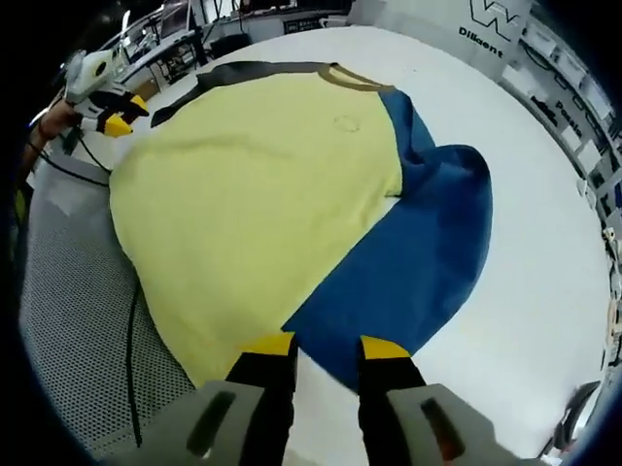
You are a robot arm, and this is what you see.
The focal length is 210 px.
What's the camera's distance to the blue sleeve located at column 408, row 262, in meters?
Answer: 0.147 m
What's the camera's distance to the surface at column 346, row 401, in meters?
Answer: 0.113 m
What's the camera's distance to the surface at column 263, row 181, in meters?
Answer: 0.173 m
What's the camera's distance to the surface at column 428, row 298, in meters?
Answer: 0.138 m
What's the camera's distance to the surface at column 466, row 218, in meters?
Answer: 0.144 m
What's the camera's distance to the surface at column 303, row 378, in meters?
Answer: 0.119 m
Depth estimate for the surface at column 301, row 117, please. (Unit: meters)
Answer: 0.205 m
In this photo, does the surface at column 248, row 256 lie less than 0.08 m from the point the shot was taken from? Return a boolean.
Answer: false
